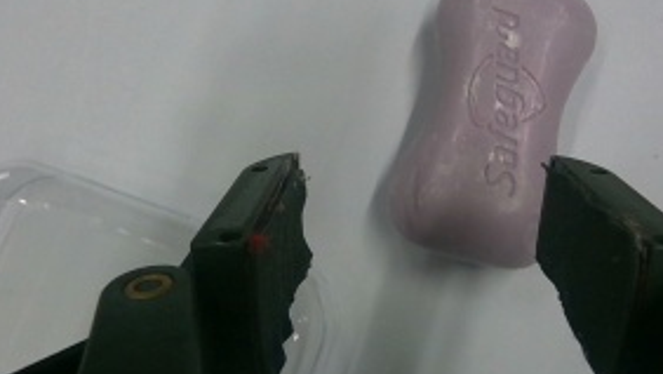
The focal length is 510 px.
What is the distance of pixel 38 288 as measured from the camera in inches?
7.36

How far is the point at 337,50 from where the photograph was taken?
18.6 cm

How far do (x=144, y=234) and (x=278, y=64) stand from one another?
7.7 cm

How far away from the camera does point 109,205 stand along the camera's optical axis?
189 mm

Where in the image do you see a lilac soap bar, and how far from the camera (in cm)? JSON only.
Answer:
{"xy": [494, 121], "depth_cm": 14.0}

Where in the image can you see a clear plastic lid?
(22, 250)

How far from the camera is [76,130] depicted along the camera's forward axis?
0.648 feet

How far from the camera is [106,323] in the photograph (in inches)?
2.60

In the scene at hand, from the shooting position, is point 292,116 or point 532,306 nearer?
point 532,306

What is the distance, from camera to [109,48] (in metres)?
0.202

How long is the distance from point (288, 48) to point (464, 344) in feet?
0.395

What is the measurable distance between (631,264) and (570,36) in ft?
0.323

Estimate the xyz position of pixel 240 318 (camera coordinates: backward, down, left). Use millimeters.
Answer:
(-76, 19, 13)

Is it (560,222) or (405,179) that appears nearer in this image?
(560,222)

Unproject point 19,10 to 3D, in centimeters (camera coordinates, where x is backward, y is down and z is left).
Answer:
(-21.3, -7.0, 12.4)

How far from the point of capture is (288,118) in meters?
0.184

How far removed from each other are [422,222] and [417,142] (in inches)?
0.96

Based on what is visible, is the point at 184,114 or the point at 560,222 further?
the point at 184,114

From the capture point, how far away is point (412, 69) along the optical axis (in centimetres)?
18.0
